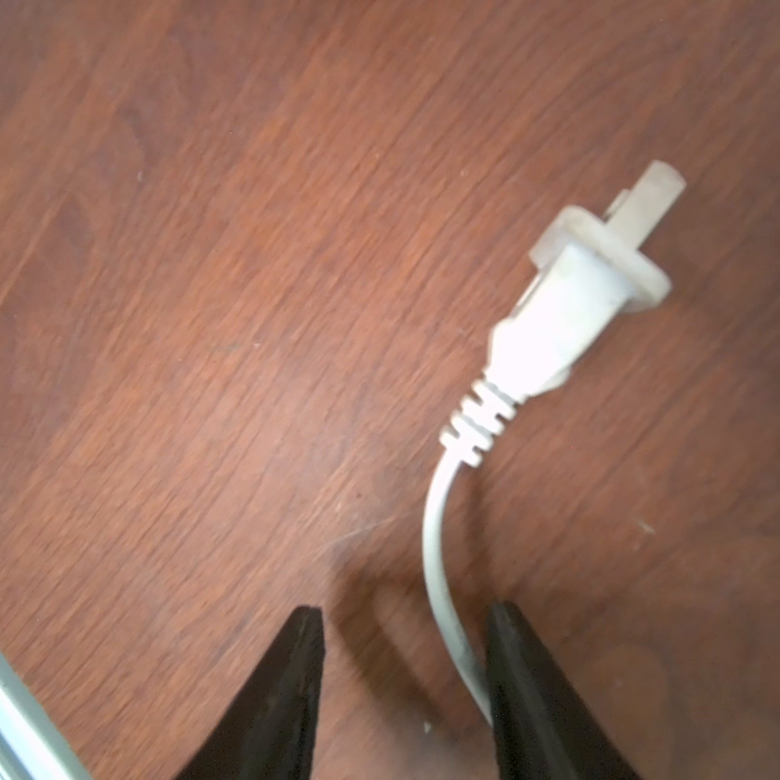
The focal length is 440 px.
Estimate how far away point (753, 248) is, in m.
0.09
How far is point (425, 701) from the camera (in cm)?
10.0
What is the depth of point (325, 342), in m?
0.10
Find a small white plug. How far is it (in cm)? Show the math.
Position in the image: (595, 280)
Edge pixels: (545, 231), (614, 316)
Size in the image = √((614 - 545)² + (316 - 231)²) = 109 px
Physical size ≈ 2.1 cm
Depth = focal length × physical size / size in the image = 440 × 2.1 / 109 = 8.5 cm
